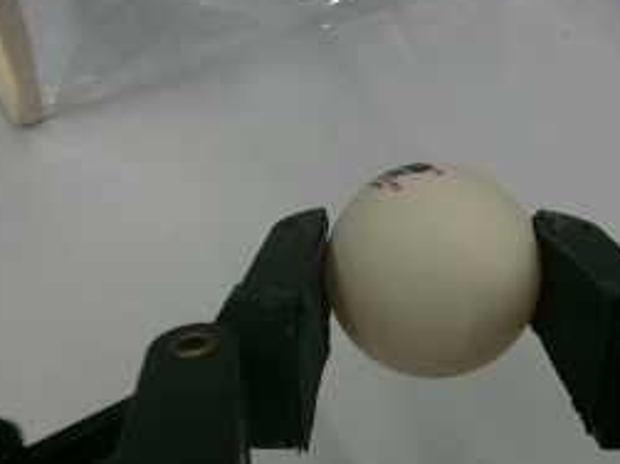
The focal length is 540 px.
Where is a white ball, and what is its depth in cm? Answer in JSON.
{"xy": [433, 262], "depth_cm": 7.2}
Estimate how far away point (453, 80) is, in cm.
25.0
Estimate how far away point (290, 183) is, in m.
0.21
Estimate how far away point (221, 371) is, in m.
0.06
